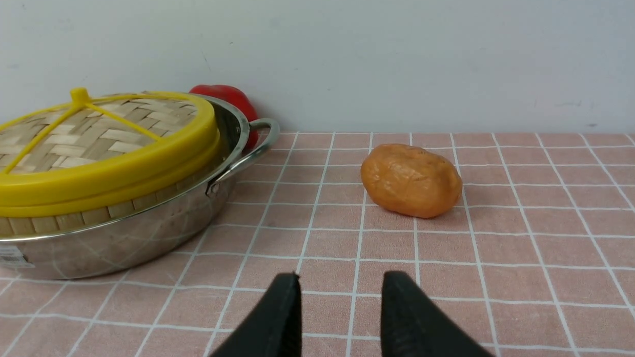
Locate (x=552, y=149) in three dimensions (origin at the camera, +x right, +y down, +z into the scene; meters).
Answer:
(0.244, -0.030, 0.485)

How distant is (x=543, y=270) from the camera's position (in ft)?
1.089

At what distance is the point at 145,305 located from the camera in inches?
12.77

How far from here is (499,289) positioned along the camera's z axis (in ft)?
1.044

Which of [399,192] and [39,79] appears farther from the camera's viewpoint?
[39,79]

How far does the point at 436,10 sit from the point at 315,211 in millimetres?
236

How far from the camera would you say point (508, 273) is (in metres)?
0.331

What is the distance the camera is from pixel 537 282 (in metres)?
0.322

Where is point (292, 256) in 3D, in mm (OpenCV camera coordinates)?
(-20, 61, 361)

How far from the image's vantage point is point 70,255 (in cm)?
31.5

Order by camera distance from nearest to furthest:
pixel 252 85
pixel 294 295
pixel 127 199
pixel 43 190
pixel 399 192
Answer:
pixel 294 295 → pixel 43 190 → pixel 127 199 → pixel 399 192 → pixel 252 85

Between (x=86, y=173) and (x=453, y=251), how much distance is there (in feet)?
0.871

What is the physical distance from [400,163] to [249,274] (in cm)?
14.9

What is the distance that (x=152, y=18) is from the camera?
50.5cm

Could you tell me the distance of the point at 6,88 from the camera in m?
0.585

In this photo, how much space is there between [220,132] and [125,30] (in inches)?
7.82

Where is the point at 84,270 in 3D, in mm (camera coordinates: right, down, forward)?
(-167, 66, 332)

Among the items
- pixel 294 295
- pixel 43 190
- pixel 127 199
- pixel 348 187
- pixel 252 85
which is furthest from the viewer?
pixel 252 85

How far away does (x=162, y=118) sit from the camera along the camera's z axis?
0.377 metres

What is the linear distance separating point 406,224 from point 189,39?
316mm

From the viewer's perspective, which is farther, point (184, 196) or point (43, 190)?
point (184, 196)

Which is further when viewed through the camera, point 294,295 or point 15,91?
point 15,91

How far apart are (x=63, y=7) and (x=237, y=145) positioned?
30.4 cm
